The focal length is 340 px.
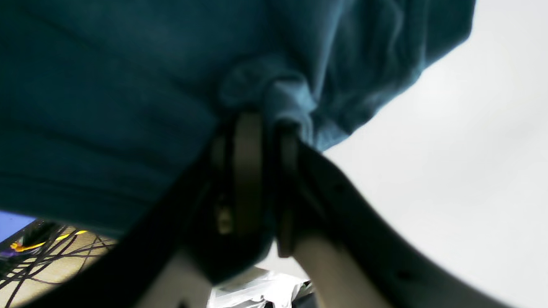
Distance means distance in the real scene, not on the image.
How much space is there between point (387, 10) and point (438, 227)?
0.136 meters

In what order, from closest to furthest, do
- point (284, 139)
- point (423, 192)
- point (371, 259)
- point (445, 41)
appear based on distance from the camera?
point (371, 259) < point (284, 139) < point (445, 41) < point (423, 192)

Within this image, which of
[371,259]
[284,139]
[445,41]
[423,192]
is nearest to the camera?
[371,259]

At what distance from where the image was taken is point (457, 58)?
173 millimetres

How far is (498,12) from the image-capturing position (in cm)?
16.5

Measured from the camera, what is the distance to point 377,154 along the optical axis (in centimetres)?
19.0

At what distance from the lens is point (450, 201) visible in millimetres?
201

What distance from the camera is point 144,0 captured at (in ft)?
0.419

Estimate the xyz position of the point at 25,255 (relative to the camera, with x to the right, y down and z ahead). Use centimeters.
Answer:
(-54.8, 22.2, 72.5)

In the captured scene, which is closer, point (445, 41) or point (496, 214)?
point (445, 41)

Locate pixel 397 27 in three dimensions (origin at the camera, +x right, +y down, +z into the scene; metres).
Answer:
(0.049, -0.050, 0.137)

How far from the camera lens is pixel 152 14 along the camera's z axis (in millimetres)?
129

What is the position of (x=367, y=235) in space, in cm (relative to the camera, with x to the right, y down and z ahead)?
(1.8, 1.6, 6.8)

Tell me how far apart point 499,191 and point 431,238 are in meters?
0.046

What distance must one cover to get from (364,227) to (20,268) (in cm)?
89.0

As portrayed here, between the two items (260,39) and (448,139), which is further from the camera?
(448,139)

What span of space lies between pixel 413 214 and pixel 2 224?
0.384m

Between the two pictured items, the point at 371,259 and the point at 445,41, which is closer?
the point at 371,259

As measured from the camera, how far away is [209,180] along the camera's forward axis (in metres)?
0.088

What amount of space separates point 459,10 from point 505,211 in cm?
12.8

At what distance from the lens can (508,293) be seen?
22.6 centimetres

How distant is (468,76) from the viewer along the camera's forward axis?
0.577ft

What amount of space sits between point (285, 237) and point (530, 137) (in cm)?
16.3
